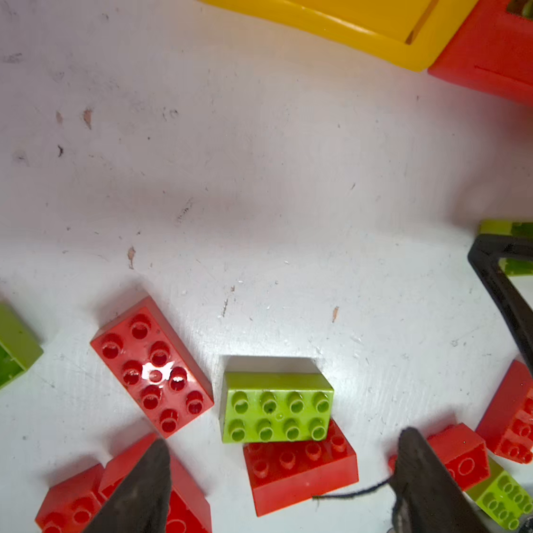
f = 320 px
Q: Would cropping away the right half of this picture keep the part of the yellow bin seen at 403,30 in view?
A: no
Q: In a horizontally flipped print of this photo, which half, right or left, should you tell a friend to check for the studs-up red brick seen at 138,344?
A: right
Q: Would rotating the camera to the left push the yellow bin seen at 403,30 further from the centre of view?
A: yes
